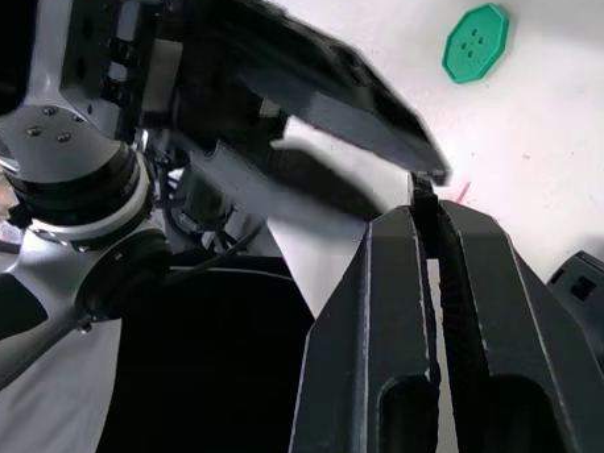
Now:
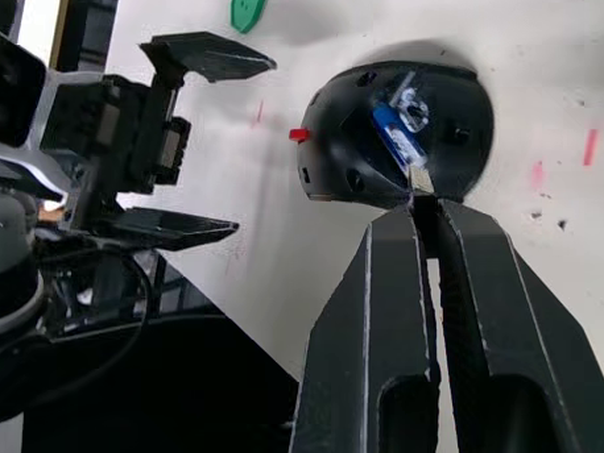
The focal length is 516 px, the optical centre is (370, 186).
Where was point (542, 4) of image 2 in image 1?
out of view
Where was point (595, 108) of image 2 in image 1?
out of view
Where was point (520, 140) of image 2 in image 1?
out of view
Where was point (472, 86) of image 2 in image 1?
out of view
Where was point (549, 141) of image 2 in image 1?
out of view
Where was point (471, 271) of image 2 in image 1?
on the gripper
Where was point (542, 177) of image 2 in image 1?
out of view
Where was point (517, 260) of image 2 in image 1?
on the gripper
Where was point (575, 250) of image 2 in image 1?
out of view
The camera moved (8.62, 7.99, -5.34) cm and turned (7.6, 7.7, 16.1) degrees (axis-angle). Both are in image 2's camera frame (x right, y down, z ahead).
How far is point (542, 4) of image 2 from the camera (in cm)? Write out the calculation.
Same point in image 1: out of view, so can't triangulate
Depth by eye ≈ 17.6 cm
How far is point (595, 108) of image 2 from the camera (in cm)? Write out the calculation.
Same point in image 1: out of view, so can't triangulate
Depth by eye ≈ 15.8 cm
